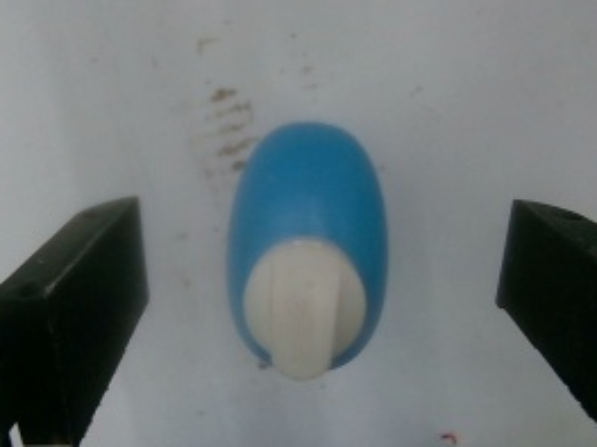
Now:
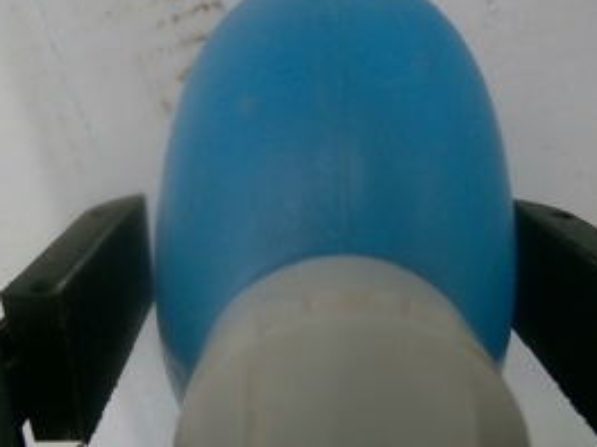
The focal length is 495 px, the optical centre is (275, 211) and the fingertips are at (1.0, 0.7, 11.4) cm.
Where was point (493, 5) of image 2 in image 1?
[434, 113]
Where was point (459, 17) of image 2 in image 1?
[409, 120]
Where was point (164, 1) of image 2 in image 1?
[211, 103]
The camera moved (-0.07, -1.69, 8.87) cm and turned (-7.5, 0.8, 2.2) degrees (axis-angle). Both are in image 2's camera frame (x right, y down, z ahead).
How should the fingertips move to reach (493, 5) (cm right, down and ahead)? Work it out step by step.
Match in image 1: (434, 113)
Lens distortion: small
Without the rotation = (434, 113) rotated by (7.5, -0.8, -2.2) degrees = (427, 38)
Shift in x = 427 - 493 = -66 px
Pixels from centre = 427 - 275 = 152 px
Depth = (focal length · move right - pixels from centre · move ahead) / shift = (495 · (-0.07) - 152 · 8.87) / (-66) = (-34.65 - 1348.24) / (-66) = -1382.89 / (-66) = 21.0 cm
Right of the camera = (x - centre x) · depth / focal length = (493 - 275) · 21.0 / 495 = 9.2 cm
Down from the camera = (y - centre y) · depth / focal length = (5 - 211) · 21.0 / 495 = -8.7 cm
Offset = (right, down, depth) - fingertips = (9.2, -8.7, 21.0) - (1.0, 0.7, 11.4) = (8.2, -9.4, 9.6) cm
If I closed now, would that point be between the fingertips? no
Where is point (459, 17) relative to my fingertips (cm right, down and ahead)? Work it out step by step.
Match in image 1: (409, 120)
Lens distortion: small
Without the rotation = (409, 120) rotated by (7.5, -0.8, -2.2) degrees = (401, 46)
Shift in x = 401 - 459 = -58 px
Pixels from centre = 401 - 275 = 126 px
Depth = (focal length · move right - pixels from centre · move ahead) / shift = (495 · (-0.07) - 126 · 8.87) / (-58) = (-34.65 - 1117.62) / (-58) = -1152.27 / (-58) = 19.9 cm
Right of the camera = (x - centre x) · depth / focal length = (459 - 275) · 19.9 / 495 = 7.4 cm
Down from the camera = (y - centre y) · depth / focal length = (17 - 211) · 19.9 / 495 = -7.8 cm
Offset = (right, down, depth) - fingertips = (7.4, -7.8, 19.9) - (1.0, 0.7, 11.4) = (6.4, -8.5, 8.5) cm
If I closed now, would that point be between the fingertips? no
